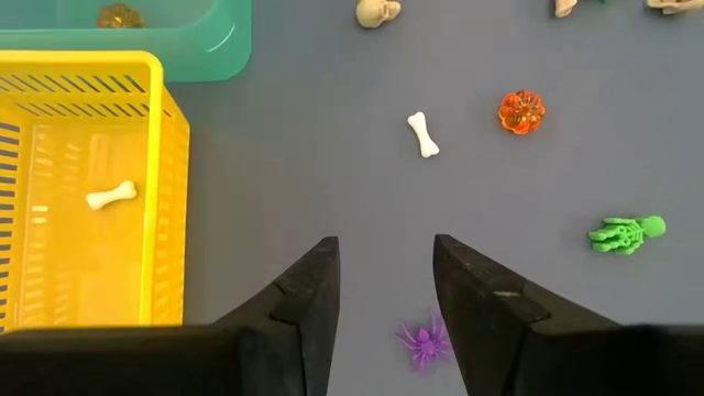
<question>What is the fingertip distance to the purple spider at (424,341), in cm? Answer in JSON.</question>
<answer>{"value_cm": 10.4}</answer>
